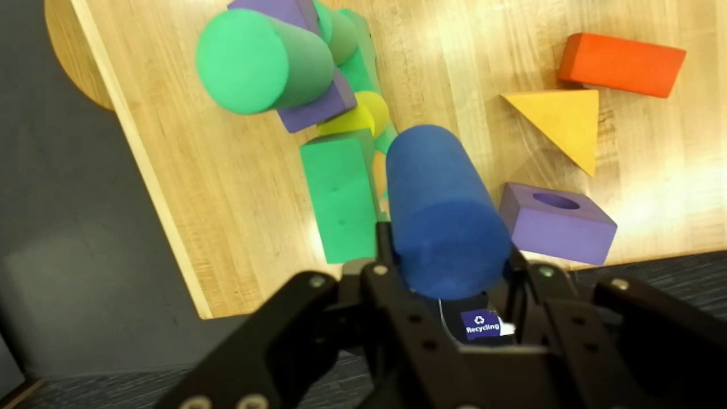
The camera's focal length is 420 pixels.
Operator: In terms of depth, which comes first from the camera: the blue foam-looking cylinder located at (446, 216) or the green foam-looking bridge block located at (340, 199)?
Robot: blue foam-looking cylinder
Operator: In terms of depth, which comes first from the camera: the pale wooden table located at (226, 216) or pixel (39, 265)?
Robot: pale wooden table located at (226, 216)
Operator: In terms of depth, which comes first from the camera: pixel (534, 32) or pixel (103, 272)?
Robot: pixel (534, 32)
